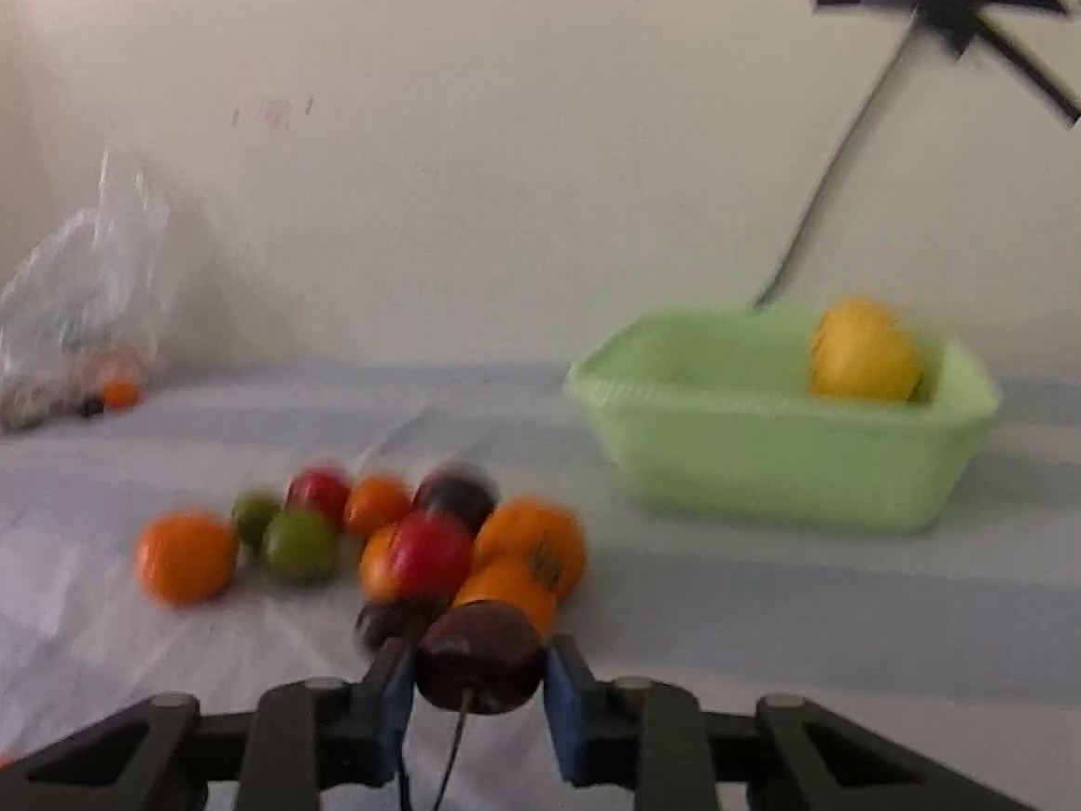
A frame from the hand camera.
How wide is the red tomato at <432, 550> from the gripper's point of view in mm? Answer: It measures about 26 mm.
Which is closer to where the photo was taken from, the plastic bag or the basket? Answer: That's the basket.
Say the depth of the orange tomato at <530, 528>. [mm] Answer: About 220 mm.
